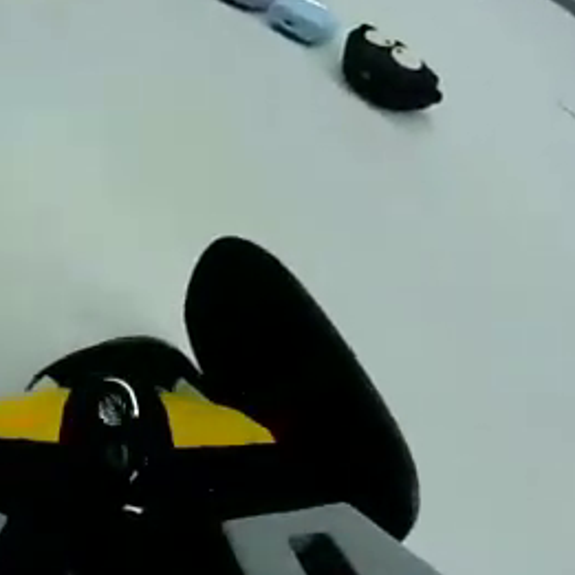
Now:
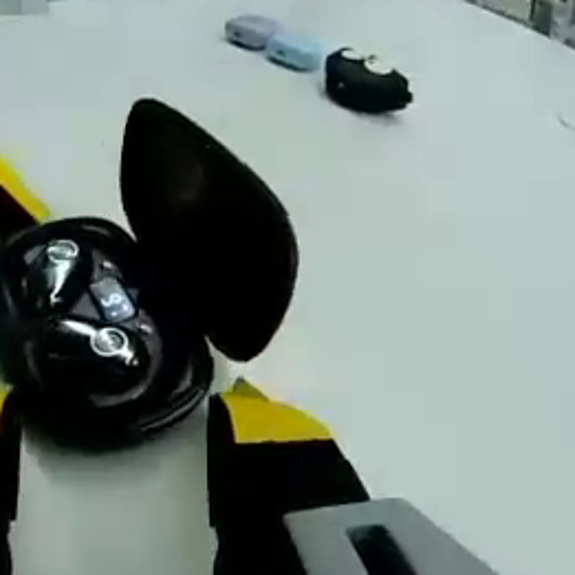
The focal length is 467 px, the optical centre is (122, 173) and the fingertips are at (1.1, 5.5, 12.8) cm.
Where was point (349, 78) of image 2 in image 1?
[376, 68]
